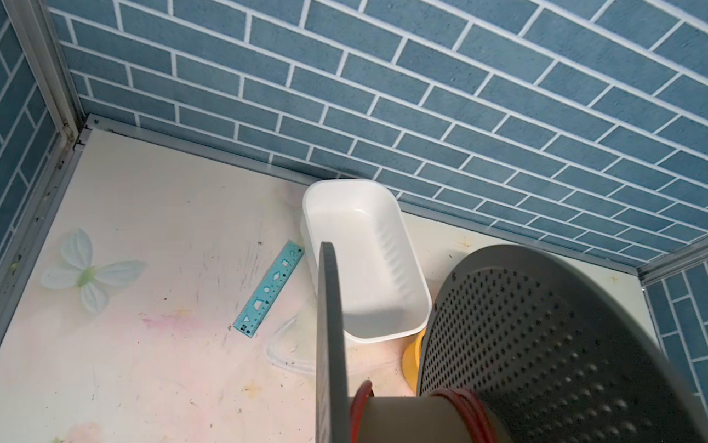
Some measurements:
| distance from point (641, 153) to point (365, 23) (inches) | 19 |
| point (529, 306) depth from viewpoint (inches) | 4 |
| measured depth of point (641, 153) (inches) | 25 |
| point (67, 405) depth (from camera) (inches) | 15 |
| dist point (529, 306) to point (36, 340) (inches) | 21 |
